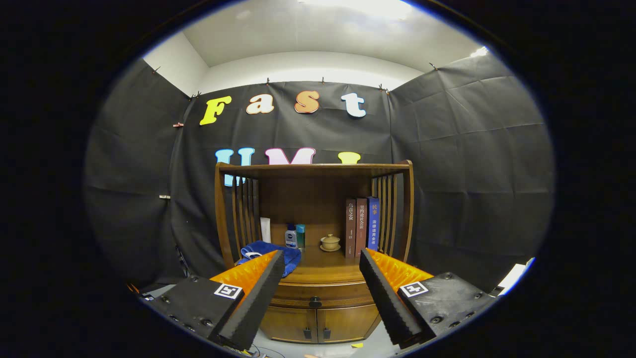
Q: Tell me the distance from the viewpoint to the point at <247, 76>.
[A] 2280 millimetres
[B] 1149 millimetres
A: B
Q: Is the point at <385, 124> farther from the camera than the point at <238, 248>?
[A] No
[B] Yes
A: B
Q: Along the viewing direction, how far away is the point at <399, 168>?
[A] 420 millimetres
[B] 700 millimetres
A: A
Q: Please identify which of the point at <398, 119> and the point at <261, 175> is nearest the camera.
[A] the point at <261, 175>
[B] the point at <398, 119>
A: A
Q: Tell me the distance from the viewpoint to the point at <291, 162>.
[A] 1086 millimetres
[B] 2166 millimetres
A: A
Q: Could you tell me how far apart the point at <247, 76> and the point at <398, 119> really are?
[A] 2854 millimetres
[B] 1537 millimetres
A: B
